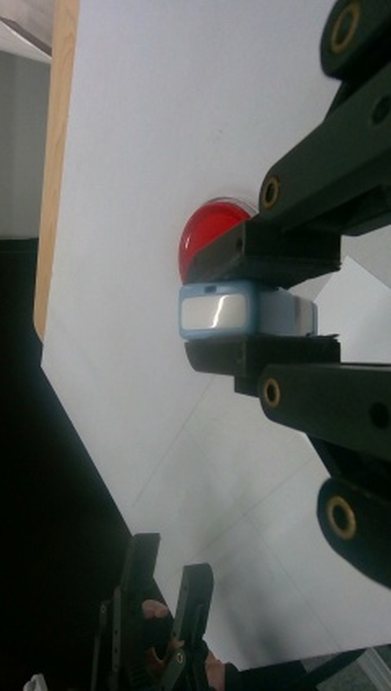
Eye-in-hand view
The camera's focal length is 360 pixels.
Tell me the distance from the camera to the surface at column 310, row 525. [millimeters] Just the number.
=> 243
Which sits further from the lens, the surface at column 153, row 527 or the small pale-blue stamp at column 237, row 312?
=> surface at column 153, row 527
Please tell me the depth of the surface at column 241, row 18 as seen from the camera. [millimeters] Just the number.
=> 196
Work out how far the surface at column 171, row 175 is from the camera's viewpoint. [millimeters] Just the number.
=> 266
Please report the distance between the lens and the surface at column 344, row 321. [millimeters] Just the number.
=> 192
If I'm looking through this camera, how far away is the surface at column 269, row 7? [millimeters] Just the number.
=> 184
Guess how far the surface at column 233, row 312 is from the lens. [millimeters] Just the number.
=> 86
